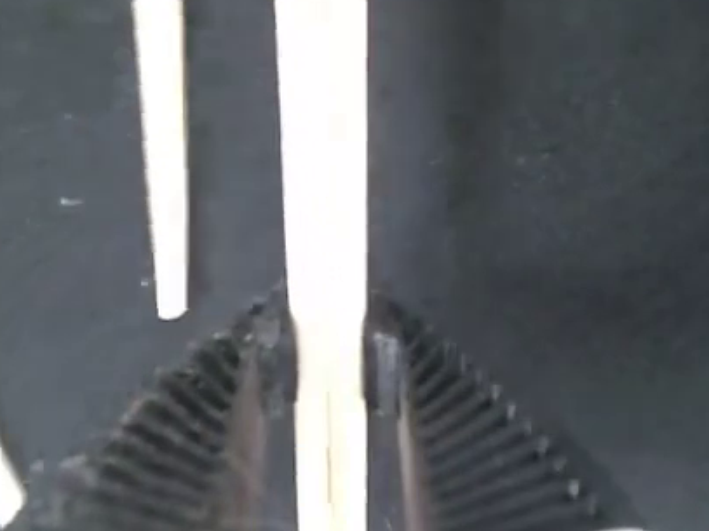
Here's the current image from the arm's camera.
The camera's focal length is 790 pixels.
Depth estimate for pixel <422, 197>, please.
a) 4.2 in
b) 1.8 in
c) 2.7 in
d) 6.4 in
d)
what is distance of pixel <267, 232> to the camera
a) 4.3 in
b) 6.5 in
b)
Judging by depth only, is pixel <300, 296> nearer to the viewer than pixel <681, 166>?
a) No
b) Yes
b)
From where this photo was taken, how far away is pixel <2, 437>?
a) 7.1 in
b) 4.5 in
a)
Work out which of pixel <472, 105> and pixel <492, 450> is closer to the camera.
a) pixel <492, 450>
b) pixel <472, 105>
a)
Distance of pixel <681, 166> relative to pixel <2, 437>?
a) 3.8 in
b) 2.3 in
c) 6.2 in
c)
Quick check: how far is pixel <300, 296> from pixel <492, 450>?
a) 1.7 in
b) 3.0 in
a)
